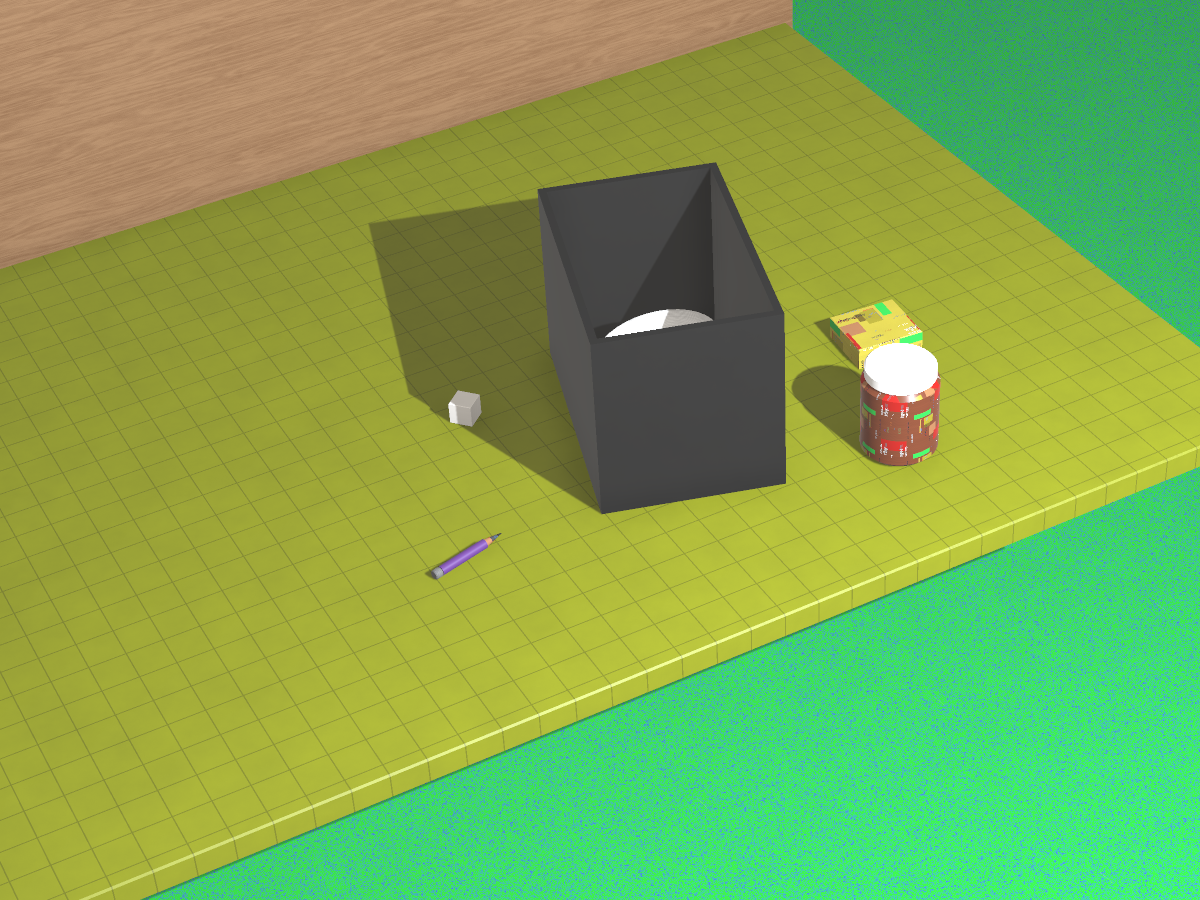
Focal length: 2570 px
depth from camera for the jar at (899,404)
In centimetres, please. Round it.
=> That's 268 centimetres.
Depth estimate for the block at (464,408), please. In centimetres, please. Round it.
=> Estimated at 282 centimetres.
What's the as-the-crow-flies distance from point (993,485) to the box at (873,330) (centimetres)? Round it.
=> Looks like 27 centimetres.
